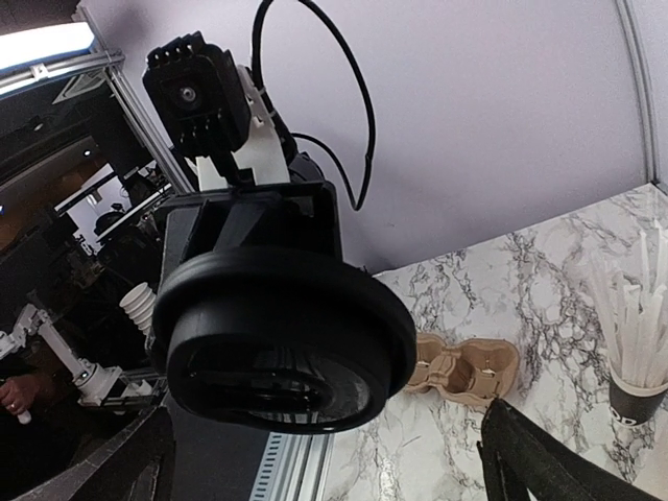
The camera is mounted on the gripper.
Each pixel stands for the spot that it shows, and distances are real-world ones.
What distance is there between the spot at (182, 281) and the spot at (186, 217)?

7.5 centimeters

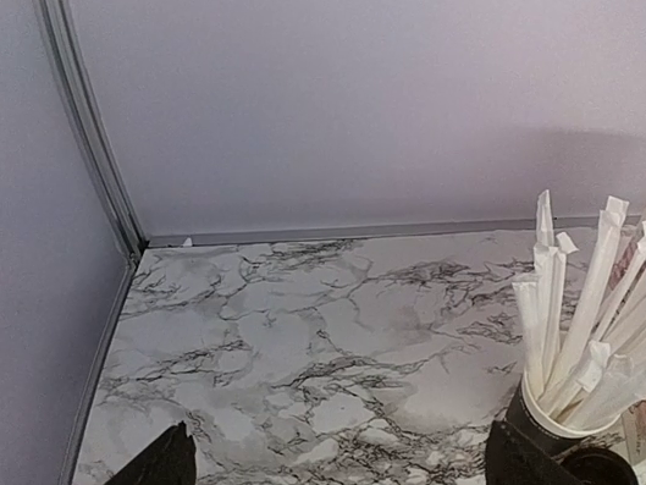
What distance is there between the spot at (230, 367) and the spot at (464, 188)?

37.8 centimeters

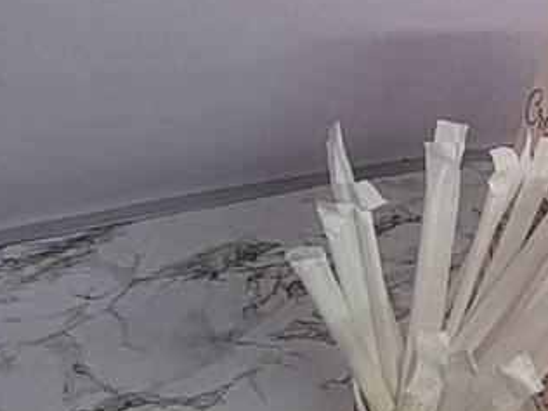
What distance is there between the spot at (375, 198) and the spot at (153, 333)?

26.5 centimeters

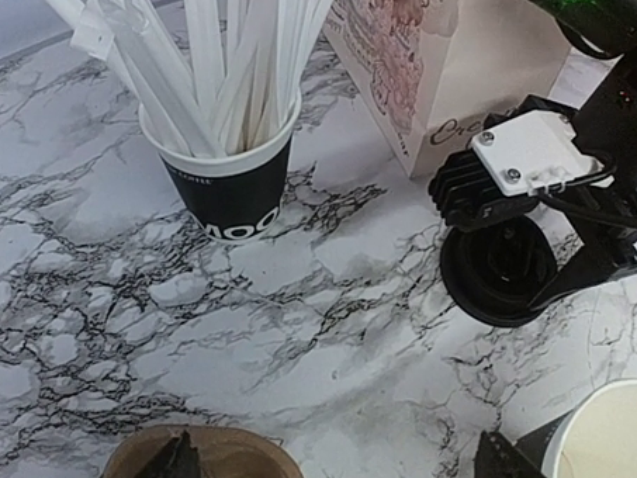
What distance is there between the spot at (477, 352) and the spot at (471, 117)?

15.9 centimeters

